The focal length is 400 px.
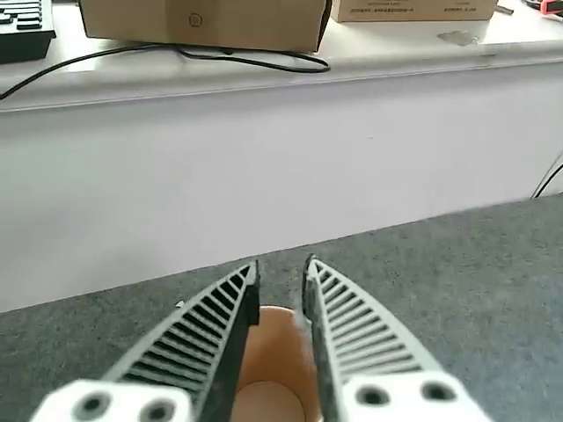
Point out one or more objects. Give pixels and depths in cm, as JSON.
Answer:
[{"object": "paper cup", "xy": [263, 377], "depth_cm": 27.6}, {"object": "white wall", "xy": [263, 177], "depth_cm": 44.7}]

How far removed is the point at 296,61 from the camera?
346 millimetres

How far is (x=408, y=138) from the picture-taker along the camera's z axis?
0.479 meters

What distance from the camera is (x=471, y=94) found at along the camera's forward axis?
0.465 metres

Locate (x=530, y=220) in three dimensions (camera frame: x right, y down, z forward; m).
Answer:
(0.373, 0.015, 0.596)

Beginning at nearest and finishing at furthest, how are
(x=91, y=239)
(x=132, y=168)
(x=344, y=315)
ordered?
(x=344, y=315) < (x=132, y=168) < (x=91, y=239)

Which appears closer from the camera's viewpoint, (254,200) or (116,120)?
(116,120)

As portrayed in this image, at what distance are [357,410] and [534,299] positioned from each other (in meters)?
0.515

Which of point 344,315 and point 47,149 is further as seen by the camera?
point 47,149

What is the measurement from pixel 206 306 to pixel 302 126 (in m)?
0.335

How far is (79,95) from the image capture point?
0.312 metres

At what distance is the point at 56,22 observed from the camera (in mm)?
357

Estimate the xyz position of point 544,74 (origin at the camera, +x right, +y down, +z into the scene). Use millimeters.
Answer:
(318, -164, 479)

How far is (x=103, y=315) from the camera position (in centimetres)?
44.2

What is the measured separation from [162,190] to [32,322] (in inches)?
8.08

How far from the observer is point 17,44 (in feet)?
0.943

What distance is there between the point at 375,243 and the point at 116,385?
0.496 metres

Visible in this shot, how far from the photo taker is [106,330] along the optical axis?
428 millimetres
